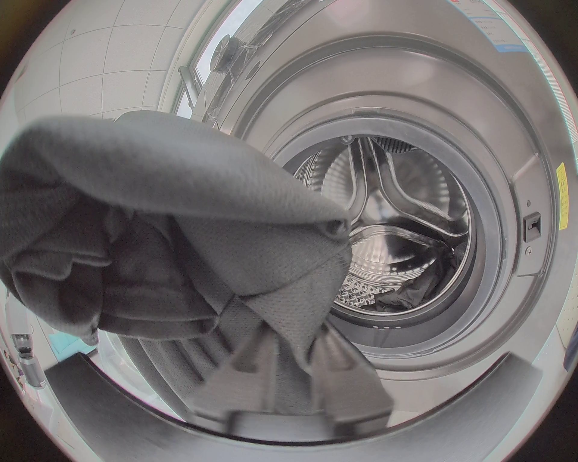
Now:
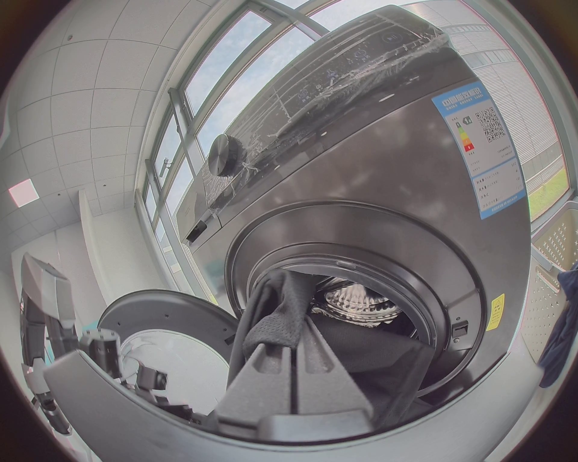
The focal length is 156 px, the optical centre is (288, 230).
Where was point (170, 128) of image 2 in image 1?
[183, 105]
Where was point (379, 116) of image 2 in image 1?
out of view
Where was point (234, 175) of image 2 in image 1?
[233, 62]
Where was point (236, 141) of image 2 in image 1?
[237, 37]
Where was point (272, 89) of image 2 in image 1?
out of view
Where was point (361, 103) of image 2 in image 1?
out of view
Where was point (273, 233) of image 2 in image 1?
[273, 109]
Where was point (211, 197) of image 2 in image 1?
[210, 98]
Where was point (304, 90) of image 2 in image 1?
out of view
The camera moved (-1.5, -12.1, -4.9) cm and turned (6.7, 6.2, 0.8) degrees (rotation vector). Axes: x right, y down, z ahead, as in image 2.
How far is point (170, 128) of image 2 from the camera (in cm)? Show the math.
Match in image 1: (183, 105)
Lens distortion: too large to triangulate
Depth by eye ≈ 155.8 cm
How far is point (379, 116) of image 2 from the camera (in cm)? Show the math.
Match in image 1: out of view, so can't triangulate
Depth by eye ≈ 9.7 cm
